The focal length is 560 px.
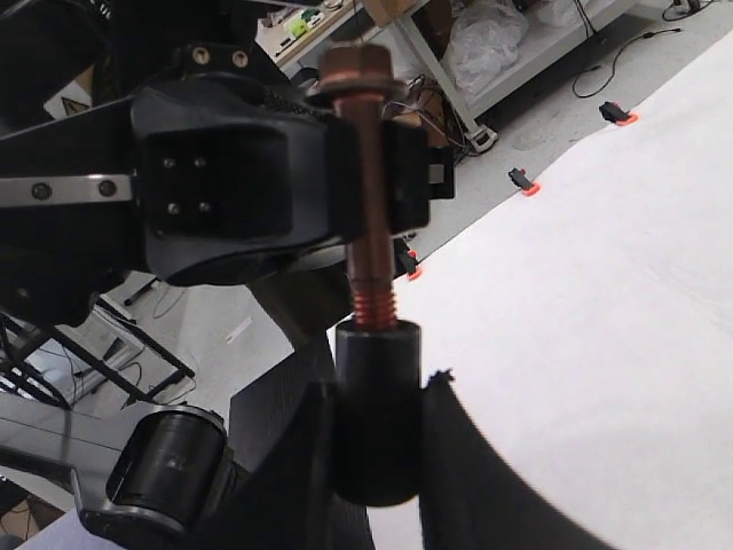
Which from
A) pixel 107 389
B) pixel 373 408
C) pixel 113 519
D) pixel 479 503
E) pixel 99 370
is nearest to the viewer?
pixel 479 503

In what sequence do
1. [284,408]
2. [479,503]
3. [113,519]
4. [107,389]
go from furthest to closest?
[107,389] > [284,408] > [113,519] > [479,503]

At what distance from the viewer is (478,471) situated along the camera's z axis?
83 millimetres

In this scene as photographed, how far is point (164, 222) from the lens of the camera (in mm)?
144

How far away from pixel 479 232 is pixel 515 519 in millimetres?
605

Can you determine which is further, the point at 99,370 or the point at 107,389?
the point at 107,389

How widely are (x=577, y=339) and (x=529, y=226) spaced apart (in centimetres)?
17.8

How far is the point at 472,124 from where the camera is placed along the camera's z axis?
105.52 inches

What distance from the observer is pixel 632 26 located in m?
2.624

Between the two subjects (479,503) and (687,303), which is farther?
(687,303)

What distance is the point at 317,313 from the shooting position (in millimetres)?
1240

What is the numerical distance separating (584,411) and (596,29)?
8.417 feet

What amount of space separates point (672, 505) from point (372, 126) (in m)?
0.341

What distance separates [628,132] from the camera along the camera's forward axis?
0.625 m

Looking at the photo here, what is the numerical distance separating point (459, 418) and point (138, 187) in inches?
3.95

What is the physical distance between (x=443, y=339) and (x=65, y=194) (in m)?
0.456

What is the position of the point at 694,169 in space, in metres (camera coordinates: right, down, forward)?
(0.297, -0.076, 0.523)

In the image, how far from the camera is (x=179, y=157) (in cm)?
13.4

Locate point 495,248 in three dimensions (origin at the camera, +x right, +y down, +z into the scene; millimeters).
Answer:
(137, -3, 623)

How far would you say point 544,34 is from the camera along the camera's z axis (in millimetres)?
2689

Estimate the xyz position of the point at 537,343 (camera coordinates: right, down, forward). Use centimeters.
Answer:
(14.3, 7.9, 48.7)

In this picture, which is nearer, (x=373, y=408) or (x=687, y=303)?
(x=373, y=408)

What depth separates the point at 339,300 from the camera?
50.72 inches
